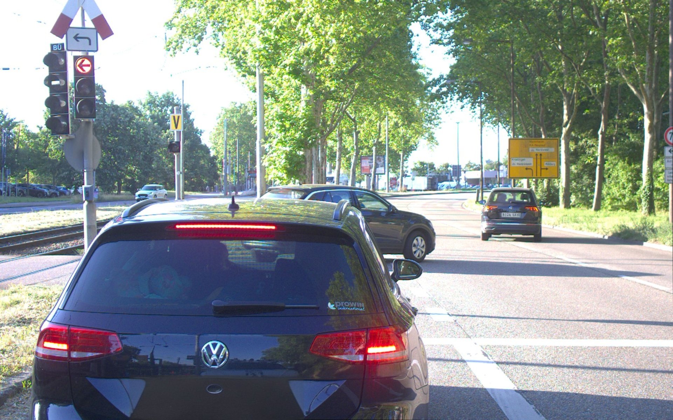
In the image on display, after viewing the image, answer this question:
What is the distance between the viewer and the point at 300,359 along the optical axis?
4.70 metres

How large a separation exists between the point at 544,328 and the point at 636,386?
3695mm

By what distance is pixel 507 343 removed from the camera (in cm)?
1177

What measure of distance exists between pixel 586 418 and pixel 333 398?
3.80 meters

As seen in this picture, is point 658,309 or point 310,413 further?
point 658,309

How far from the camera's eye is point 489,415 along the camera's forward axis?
8140mm

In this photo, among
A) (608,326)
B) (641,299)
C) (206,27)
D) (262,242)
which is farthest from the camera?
(206,27)

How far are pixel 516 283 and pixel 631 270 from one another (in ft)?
15.1

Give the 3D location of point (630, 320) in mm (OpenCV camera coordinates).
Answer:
(3491, 1349, 14165)

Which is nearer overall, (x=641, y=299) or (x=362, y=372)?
(x=362, y=372)

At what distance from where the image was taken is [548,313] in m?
14.7

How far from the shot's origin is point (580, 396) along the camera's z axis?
29.4 ft

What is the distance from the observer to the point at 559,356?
10887 mm

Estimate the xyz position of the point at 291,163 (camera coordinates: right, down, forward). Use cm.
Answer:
(-145, -141, 4052)

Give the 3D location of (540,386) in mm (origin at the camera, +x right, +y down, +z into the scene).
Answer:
(1590, 1387, 9264)

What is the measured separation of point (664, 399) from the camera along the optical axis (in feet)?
28.9

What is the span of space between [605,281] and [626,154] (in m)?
56.1

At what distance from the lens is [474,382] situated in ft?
31.0

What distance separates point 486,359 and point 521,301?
18.3ft

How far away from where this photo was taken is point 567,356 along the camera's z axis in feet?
36.1

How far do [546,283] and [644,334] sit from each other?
6.78 meters

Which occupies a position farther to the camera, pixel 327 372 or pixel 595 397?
pixel 595 397

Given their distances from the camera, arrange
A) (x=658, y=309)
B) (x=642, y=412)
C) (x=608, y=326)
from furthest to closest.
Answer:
(x=658, y=309)
(x=608, y=326)
(x=642, y=412)
